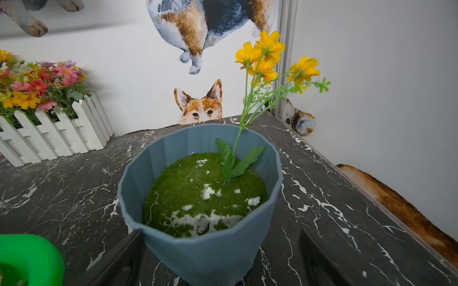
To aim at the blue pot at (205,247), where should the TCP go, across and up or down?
Left 1.1 centimetres / down 1.3 centimetres.

